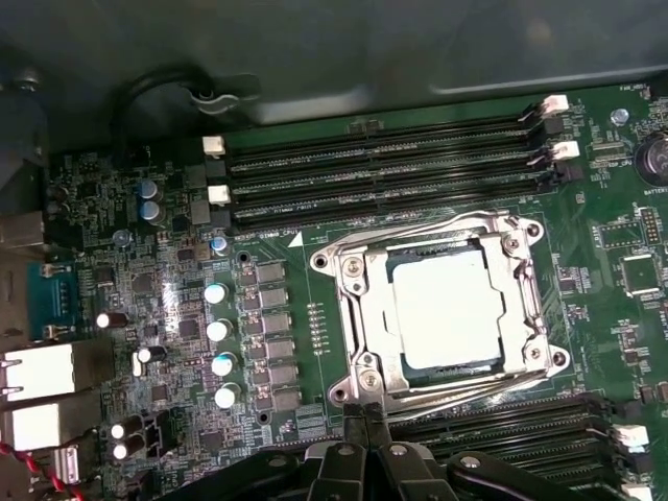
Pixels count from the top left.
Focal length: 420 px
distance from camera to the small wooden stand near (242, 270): no small wooden stand in view
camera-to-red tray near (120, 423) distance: red tray not visible
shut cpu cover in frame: yes
